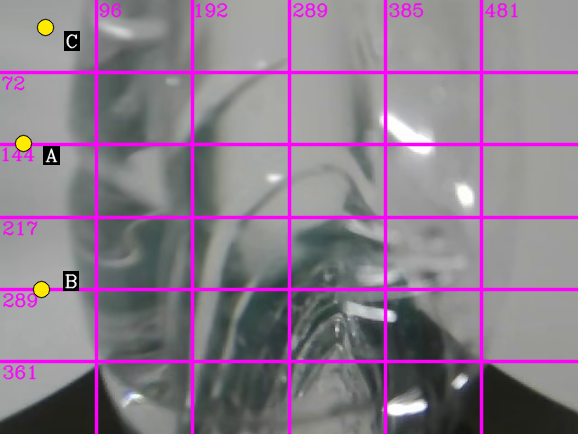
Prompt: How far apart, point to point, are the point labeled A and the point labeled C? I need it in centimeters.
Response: 8.0 centimetres

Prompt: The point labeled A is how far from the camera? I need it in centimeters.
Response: 30.7 centimetres

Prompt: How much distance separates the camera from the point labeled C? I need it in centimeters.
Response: 30.2 centimetres

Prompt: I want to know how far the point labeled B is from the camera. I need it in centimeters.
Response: 34.9 centimetres

